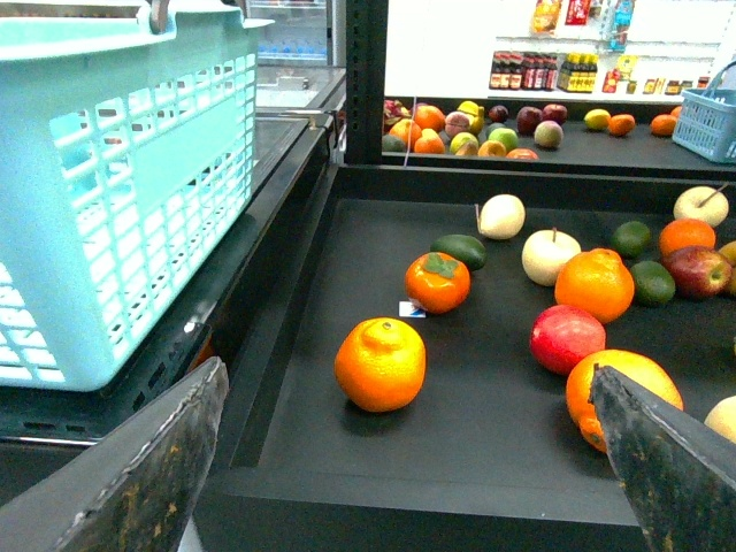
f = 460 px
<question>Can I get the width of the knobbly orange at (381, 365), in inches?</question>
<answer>Approximately 3.9 in</answer>
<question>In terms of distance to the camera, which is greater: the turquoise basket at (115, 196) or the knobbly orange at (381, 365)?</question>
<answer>The knobbly orange</answer>
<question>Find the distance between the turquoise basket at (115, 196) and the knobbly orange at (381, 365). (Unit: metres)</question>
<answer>Approximately 0.291 m</answer>
